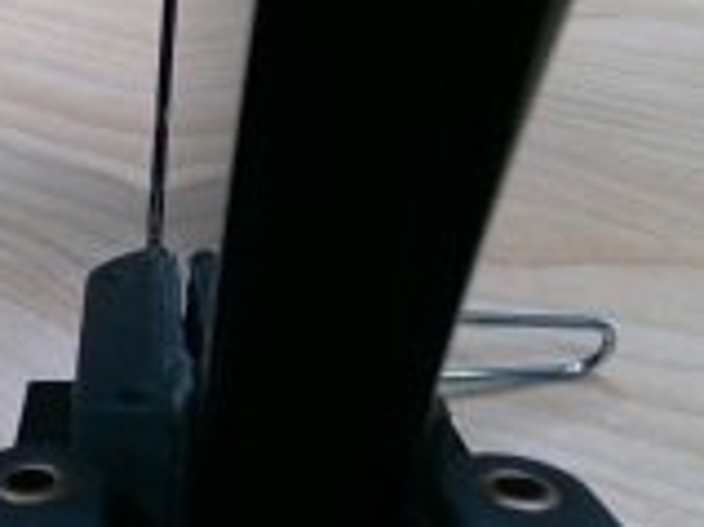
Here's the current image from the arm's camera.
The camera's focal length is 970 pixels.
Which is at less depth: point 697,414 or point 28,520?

point 28,520

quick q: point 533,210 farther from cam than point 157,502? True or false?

true

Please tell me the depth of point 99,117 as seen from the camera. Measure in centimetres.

approx. 26.2 centimeters

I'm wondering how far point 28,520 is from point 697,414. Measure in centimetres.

approx. 14.6 centimeters

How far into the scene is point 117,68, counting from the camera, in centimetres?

approx. 28.2 centimeters

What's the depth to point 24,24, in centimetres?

approx. 30.6 centimeters

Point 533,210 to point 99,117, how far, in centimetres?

approx. 11.7 centimeters

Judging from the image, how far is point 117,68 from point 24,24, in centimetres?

approx. 5.0 centimeters

